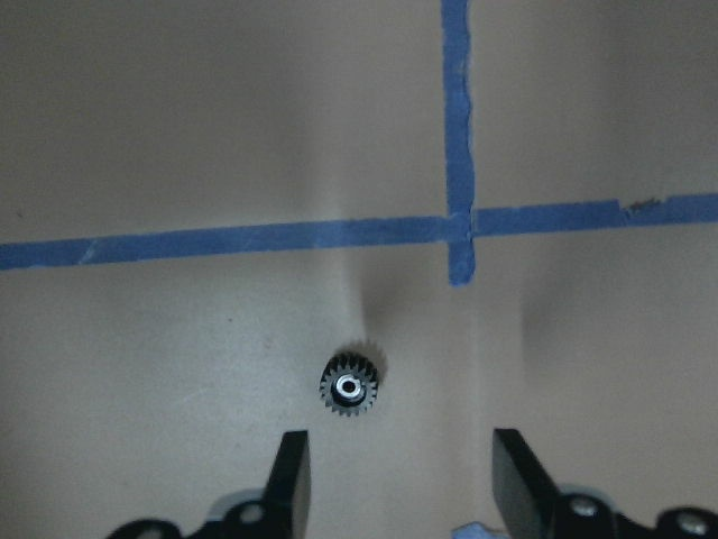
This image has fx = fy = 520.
pixel (102, 344) depth (from camera): 8 inches
camera-to-pixel (315, 70) distance: 7 inches
depth of pixel (358, 69): 7 inches
pixel (435, 172) depth from viewpoint: 7 inches
closest between pixel (203, 498) and pixel (258, 120): pixel (258, 120)
pixel (254, 291) depth value: 8 inches
